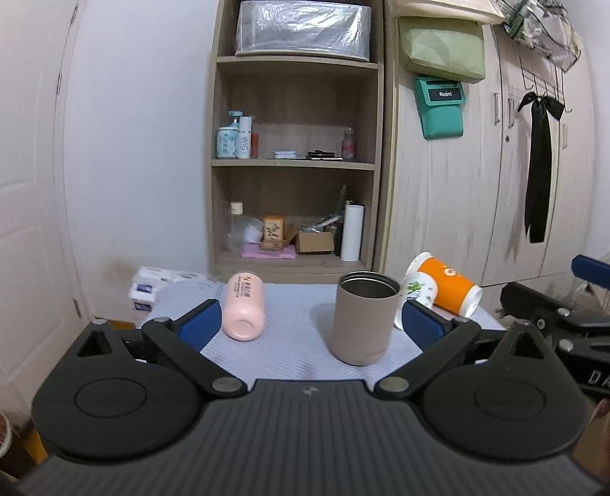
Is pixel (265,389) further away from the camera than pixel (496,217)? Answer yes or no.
No

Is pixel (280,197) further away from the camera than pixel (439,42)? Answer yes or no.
Yes

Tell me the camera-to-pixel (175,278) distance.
~0.962 metres

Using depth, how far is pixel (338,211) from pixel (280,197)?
~0.221 metres

